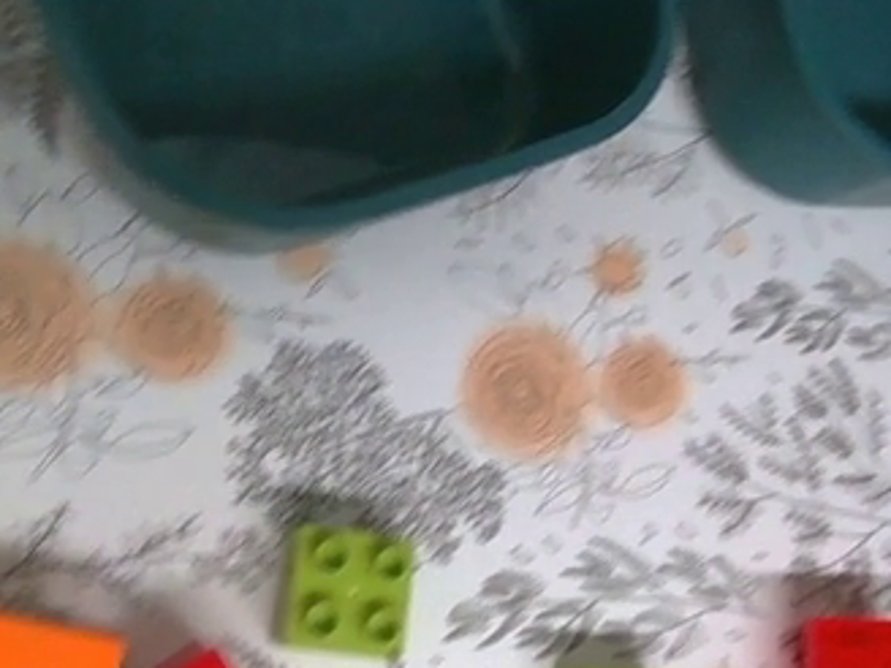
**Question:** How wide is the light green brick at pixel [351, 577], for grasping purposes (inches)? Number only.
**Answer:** 1.3

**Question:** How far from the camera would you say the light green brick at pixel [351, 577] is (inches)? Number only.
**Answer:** 10.8

